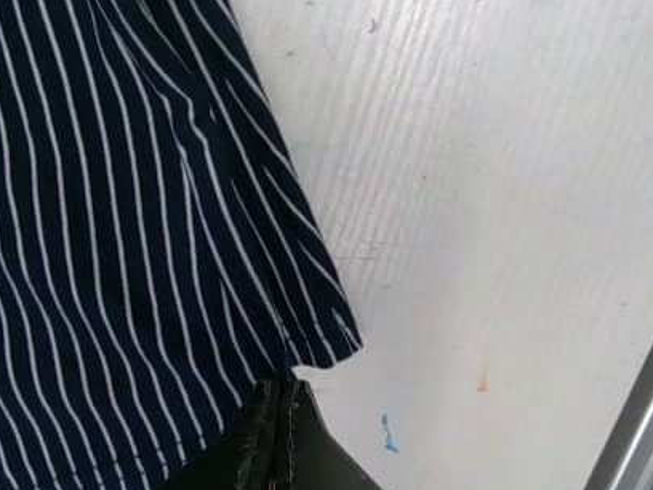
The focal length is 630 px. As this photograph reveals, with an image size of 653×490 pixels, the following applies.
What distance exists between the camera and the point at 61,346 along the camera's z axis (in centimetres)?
18.6

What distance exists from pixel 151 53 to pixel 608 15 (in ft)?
0.415

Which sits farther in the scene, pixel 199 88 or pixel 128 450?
pixel 128 450

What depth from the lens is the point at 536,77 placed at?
0.597ft

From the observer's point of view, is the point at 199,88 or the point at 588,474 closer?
the point at 199,88

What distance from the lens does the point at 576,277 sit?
0.203 metres

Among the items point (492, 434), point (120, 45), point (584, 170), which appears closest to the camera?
point (120, 45)

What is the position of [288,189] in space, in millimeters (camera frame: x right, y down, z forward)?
(-11, -16, 181)

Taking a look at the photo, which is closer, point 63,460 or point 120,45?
point 120,45

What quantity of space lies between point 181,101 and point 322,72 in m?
0.039

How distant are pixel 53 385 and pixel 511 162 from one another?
0.155 metres

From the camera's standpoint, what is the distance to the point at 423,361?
205mm

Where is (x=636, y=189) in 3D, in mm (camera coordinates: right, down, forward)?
(97, -17, 196)

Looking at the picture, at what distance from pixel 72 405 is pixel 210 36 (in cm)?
11.9

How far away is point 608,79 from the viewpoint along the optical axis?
0.184 meters

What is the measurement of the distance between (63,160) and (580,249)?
15.7cm

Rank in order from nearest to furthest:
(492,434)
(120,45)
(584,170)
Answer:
(120,45) < (584,170) < (492,434)

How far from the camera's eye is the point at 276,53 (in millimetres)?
171

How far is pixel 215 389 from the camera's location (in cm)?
19.5

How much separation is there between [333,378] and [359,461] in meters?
0.035

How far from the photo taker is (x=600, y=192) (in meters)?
0.195

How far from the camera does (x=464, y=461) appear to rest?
22.0cm

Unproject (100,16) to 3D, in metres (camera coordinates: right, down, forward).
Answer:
(-0.057, -0.058, 0.160)
